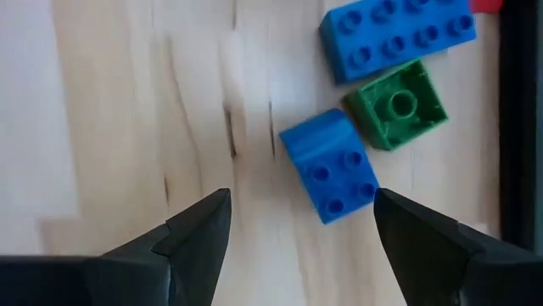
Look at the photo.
In which direction and by how much should the end effector translate sideways to align with the small blue plastic brick at (323, 144)?
Answer: right by 0.011 m
Estimate the straight-line distance from the gripper tips to the blue block at (379, 33).
Answer: roughly 0.082 m
Figure out the distance from the fingertips to the green block at (394, 106).
Answer: roughly 0.063 m
The small blue plastic brick at (323, 144): still ahead of the fingertips after they advance 0.05 m in the direction they face?
Answer: nope
wrist camera: gripper needs up or down to point at the small blue plastic brick at (323, 144)?
Answer: up
